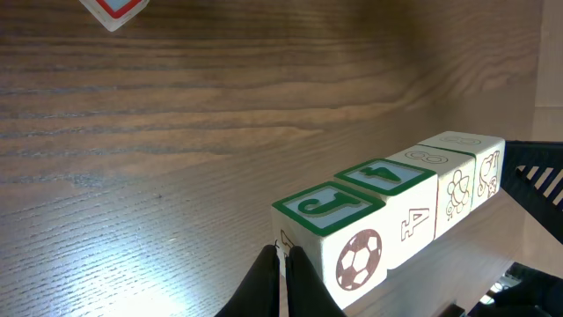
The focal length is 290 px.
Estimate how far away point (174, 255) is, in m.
0.220
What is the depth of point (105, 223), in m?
0.190
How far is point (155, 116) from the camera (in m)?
0.199
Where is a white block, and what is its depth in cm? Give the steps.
Location: (484, 146)
Opposite edges: (454, 132), (499, 189)
Size in the image = sqrt((499 - 454)**2 + (189 - 132)**2) = 73 px
True size ~ 3.7 cm
Depth = focal length * true size / size in the image = 290 * 3.7 / 73 = 14.7 cm
